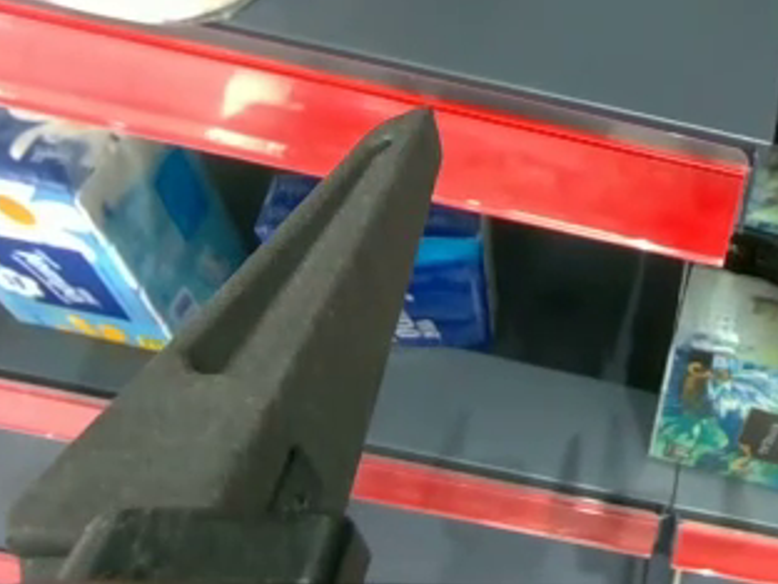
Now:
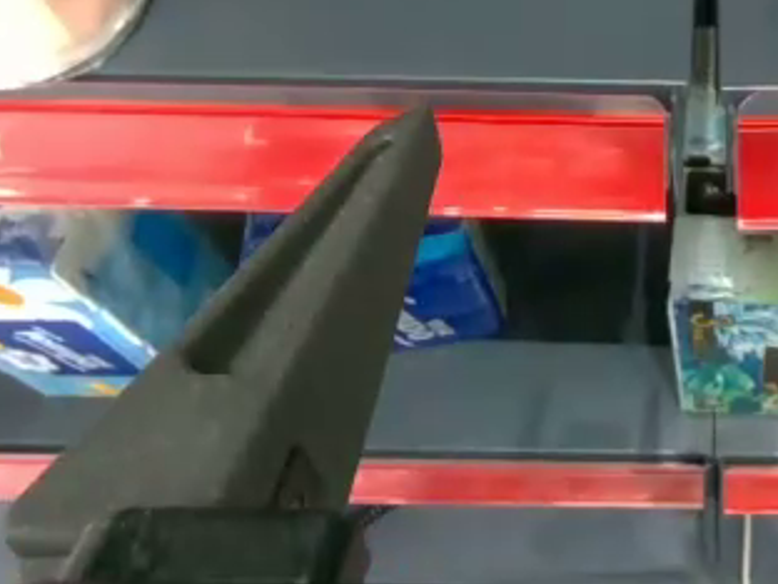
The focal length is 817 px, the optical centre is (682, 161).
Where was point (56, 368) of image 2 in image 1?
[40, 294]
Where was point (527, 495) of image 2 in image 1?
[479, 512]
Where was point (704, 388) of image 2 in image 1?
[678, 437]
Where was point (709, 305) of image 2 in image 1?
[709, 357]
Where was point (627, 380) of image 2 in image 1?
[598, 416]
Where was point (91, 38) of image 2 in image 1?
out of view
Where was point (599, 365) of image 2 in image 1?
[575, 396]
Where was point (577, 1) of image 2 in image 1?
[677, 48]
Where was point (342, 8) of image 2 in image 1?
[459, 10]
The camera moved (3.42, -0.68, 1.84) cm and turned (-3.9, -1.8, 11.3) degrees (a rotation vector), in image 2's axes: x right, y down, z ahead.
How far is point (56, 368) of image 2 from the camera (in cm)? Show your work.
Match in image 1: (40, 294)
Lens distortion: too large to triangulate
Estimated depth ~ 57.8 cm
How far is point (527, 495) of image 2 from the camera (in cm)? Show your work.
Match in image 1: (479, 512)
Lens distortion: small
Corrected for the turn = (479, 512) rotated by (3.9, 1.8, -11.3) degrees = (576, 475)
Parallax in x = 576 - 527 = 49 px
Pixels from centre = 576 - 682 = -106 px
Depth = (focal length * move right - pixels from centre * move ahead) / parallax = (817 * 3.42 - (-106) * 1.84) / 49 = (2794.14 - (-195.04)) / 49 = 2989.18 / 49 = 61.0 cm
